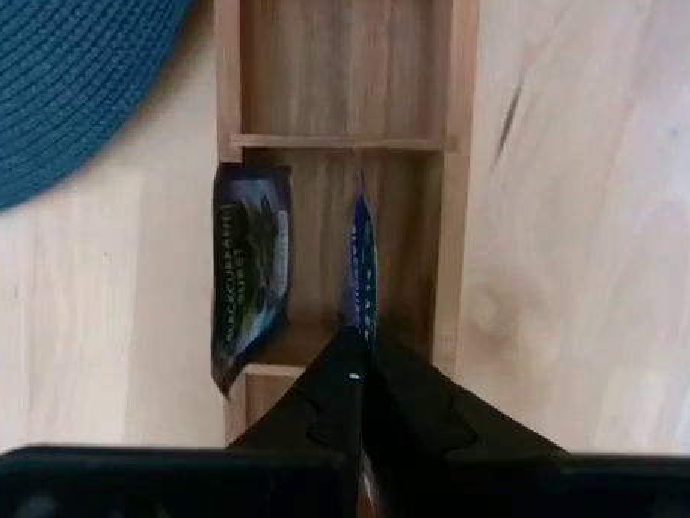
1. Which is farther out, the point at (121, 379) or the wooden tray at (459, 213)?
The point at (121, 379).
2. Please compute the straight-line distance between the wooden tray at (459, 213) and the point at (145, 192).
It's about 125 millimetres.
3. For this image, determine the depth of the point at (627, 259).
The point at (627, 259) sits about 210 millimetres away.
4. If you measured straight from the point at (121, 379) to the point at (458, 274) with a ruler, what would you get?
It's about 152 millimetres.
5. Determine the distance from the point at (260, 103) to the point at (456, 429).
About 153 millimetres apart.
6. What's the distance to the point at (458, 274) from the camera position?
The depth is 161 millimetres.
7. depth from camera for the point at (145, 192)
It's 197 millimetres away.
